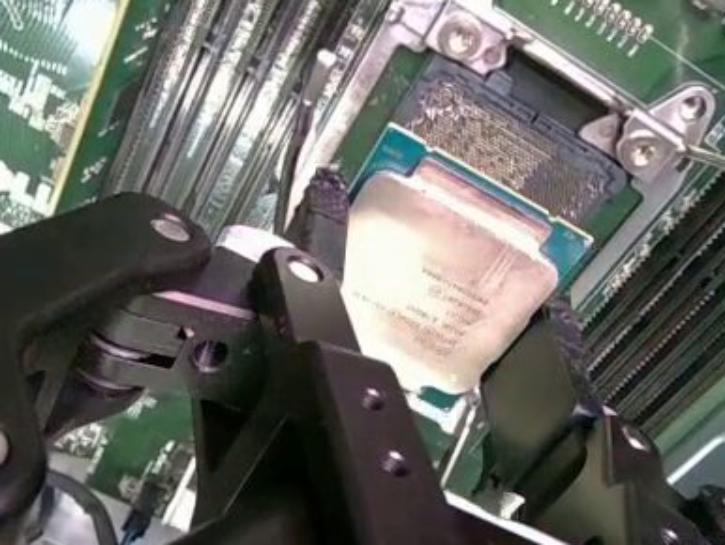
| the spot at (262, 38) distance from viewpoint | 0.160 m |
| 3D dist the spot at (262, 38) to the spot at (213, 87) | 0.015 m |
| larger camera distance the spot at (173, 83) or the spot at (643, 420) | the spot at (643, 420) |
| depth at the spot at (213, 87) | 0.165 m |
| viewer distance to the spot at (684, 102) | 0.162 m |
